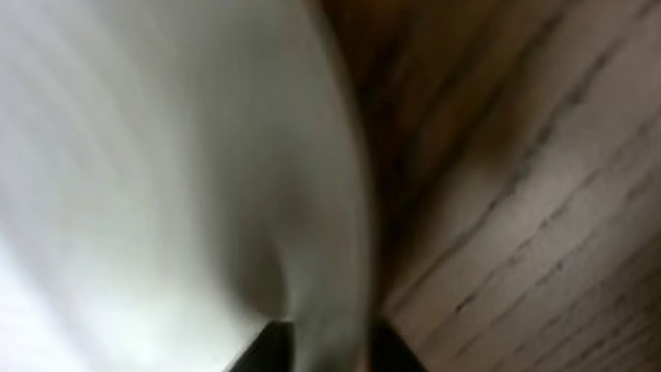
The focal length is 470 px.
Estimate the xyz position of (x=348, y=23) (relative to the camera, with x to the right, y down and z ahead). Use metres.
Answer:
(0.003, -0.025, 0.070)

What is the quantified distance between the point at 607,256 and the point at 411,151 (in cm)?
4.1

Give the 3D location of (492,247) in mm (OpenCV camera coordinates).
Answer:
(30, 12, 88)

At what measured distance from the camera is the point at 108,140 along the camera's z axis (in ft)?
0.275

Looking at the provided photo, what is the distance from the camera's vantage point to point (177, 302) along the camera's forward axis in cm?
10.1

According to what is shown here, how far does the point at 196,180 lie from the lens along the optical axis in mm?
85

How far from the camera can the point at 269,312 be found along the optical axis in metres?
0.099

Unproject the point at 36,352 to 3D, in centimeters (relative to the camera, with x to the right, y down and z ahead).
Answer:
(-7.6, 4.3, 11.8)

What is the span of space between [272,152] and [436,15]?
0.113 feet

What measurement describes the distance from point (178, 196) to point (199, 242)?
0.42 inches

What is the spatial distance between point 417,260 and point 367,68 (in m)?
0.040

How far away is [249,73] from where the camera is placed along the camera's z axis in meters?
0.074

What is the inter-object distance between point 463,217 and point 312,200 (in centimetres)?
2.8

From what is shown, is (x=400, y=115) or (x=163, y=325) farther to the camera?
(x=163, y=325)

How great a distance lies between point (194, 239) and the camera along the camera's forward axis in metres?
0.092

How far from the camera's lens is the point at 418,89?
0.075 meters

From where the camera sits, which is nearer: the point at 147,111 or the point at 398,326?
the point at 147,111

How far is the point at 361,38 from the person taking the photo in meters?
0.071

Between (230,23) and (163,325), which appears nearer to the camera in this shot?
(230,23)

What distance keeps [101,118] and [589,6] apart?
0.080 m

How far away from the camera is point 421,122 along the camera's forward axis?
0.255 ft
